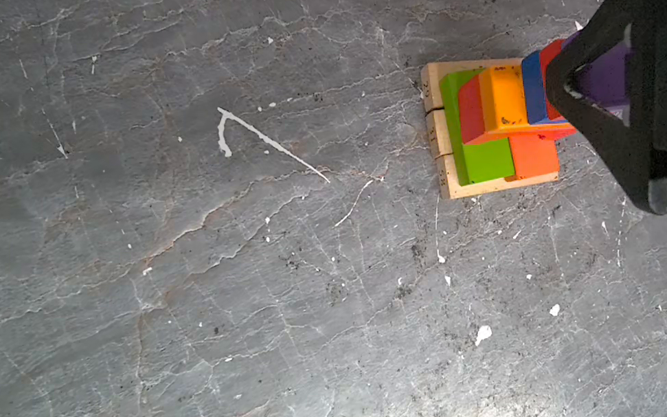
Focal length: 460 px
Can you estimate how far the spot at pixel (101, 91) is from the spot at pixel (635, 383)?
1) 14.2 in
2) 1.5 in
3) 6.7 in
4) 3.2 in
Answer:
1
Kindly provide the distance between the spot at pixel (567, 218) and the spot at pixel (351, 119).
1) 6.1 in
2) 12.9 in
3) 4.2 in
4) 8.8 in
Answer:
1
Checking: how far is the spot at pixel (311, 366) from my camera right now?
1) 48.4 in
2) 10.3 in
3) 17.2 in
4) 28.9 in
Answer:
2
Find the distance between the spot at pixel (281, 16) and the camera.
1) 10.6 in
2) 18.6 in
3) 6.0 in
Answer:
1
